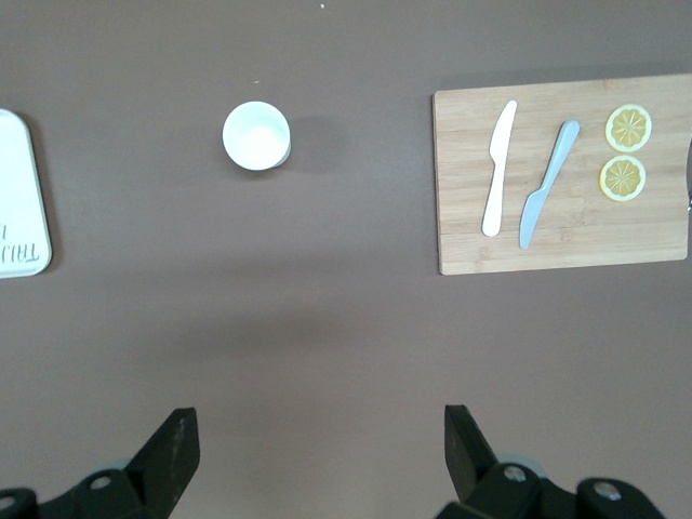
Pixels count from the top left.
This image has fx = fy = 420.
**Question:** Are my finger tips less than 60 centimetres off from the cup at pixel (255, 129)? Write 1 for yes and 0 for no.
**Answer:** 1

